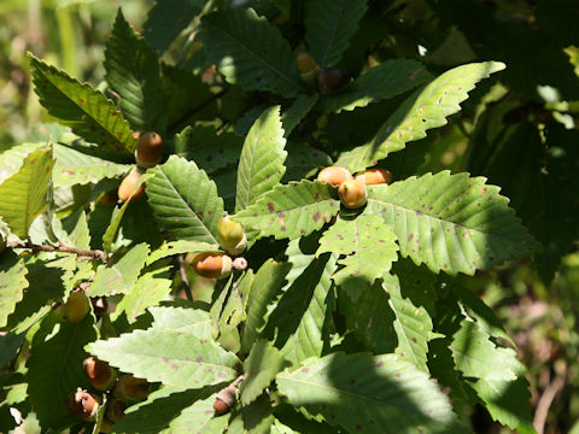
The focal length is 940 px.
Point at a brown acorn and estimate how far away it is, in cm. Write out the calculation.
Pixel: (148, 150)
Edge pixels: (144, 168), (153, 132)
Size in pixels = sqrt((153 - 144)^2 + (168 - 132)^2) = 37 px
Physical size ≈ 2.0 cm
Distance from the camera = focal length * physical size / size in pixels = 940 * 2.0 / 37 = 50.8 cm
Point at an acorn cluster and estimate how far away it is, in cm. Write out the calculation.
Pixel: (354, 183)
Edge pixels: (317, 179), (390, 182)
Size in pixels = sqrt((390 - 317)^2 + (182 - 179)^2) = 73 px
Physical size ≈ 3.5 cm
Distance from the camera = focal length * physical size / size in pixels = 940 * 3.5 / 73 = 45.1 cm
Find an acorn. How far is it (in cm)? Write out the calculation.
Pixel: (212, 264)
Edge pixels: (192, 263), (232, 267)
Size in pixels = sqrt((232 - 192)^2 + (267 - 263)^2) = 40 px
Physical size ≈ 1.9 cm
Distance from the camera = focal length * physical size / size in pixels = 940 * 1.9 / 40 = 44.6 cm
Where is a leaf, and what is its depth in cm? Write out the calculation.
Pixel: (450, 222)
Edge pixels: (368, 198), (533, 246)
Size in pixels = sqrt((533 - 368)^2 + (246 - 198)^2) = 172 px
Physical size ≈ 7.9 cm
Distance from the camera = focal length * physical size / size in pixels = 940 * 7.9 / 172 = 43.2 cm
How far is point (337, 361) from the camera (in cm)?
42.4
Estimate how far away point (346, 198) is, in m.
0.448
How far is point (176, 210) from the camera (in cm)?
46.7
